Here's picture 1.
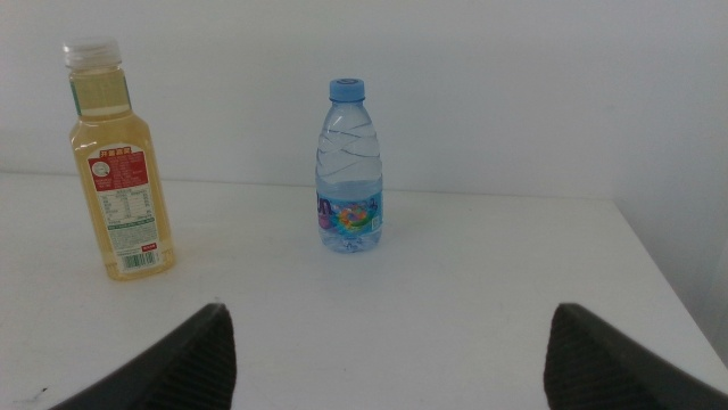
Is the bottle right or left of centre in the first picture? left
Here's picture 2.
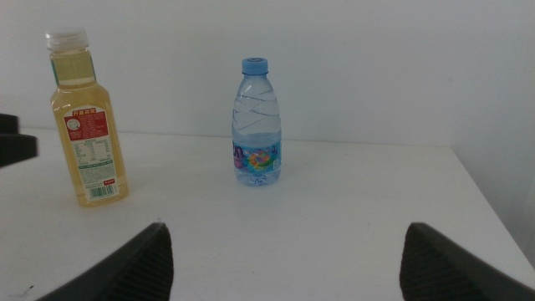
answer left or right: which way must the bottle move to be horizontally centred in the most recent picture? right
